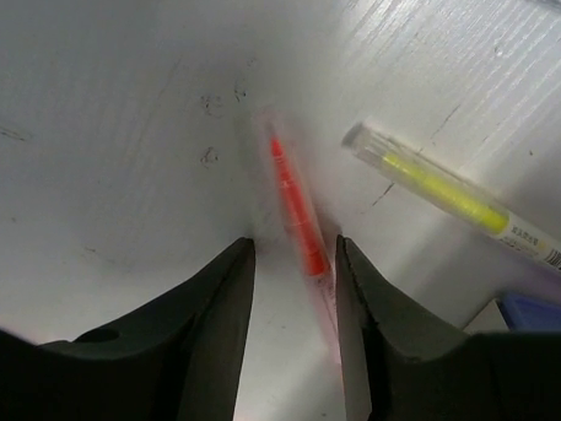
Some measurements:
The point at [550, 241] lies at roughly 5.8 in from the camera.
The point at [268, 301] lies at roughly 6.4 in from the camera.
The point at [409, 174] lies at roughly 5.1 in from the camera.
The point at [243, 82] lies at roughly 4.5 in from the camera.
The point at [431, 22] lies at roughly 4.2 in from the camera.
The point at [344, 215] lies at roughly 5.6 in from the camera.
